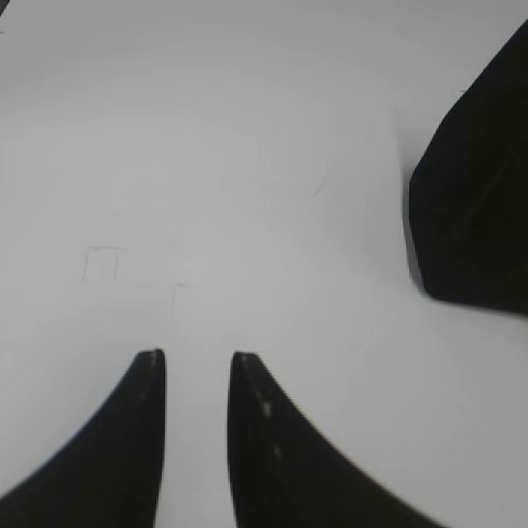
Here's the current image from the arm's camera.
what's the side-to-side gap from the fingers to the black bag near 483,187
In centimetres, please. Roughly is fine. 17 to the right
In gripper-forward terms, how far away is the black bag near 483,187 from the tips, in centimetres? Roughly is fine. 21
